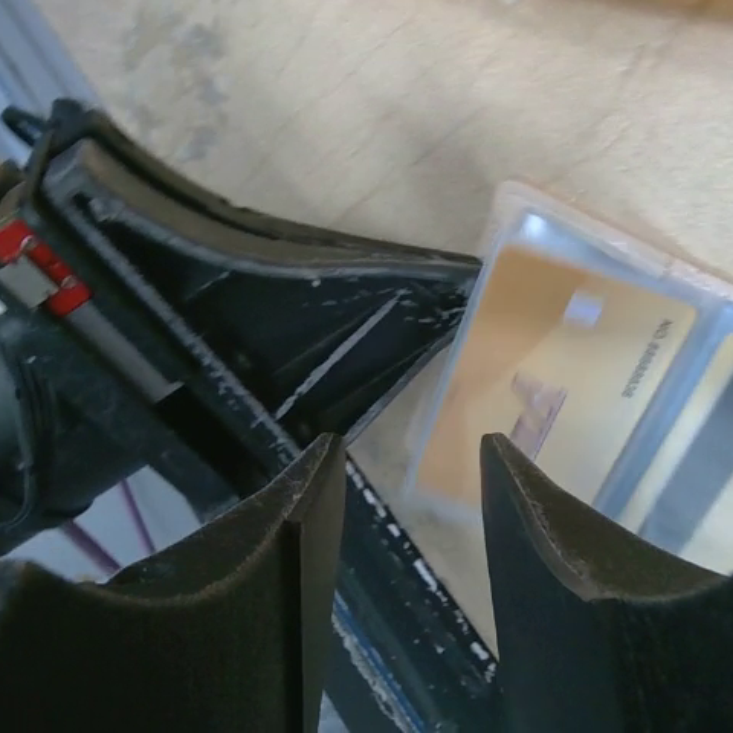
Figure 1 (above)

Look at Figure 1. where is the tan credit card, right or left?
right

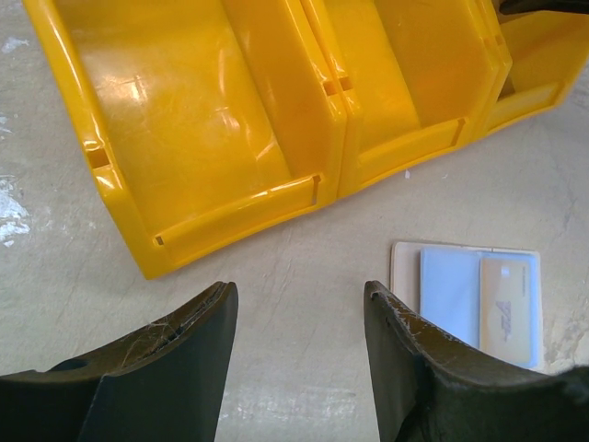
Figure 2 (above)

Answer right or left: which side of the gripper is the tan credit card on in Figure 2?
right

